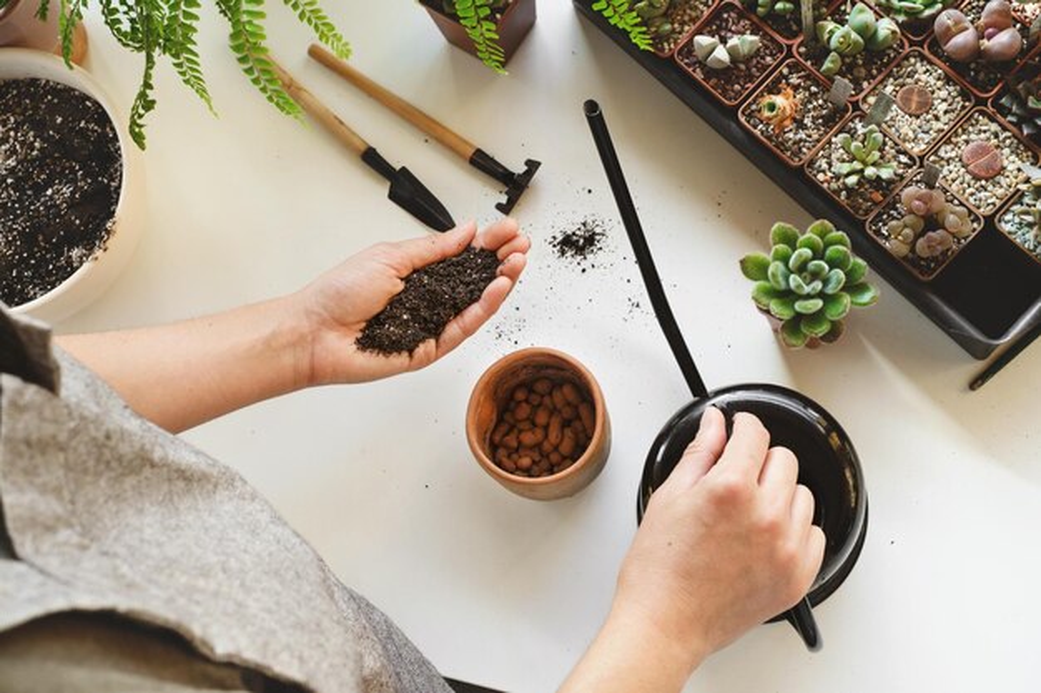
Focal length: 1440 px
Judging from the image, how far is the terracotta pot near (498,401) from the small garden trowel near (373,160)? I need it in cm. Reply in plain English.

That's roughly 19.3 centimeters.

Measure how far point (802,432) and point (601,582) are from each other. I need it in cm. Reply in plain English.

My estimate is 16.4 centimeters.

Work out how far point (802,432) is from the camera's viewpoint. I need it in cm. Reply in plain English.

Estimated at 85.4 centimeters.

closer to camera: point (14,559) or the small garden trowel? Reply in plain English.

Should be point (14,559).

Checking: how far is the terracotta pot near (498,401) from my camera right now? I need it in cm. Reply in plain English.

It's roughly 90.8 centimeters from the lens.

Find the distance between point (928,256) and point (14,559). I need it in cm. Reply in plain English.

It's about 55.5 centimeters.

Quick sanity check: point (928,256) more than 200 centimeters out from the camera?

no

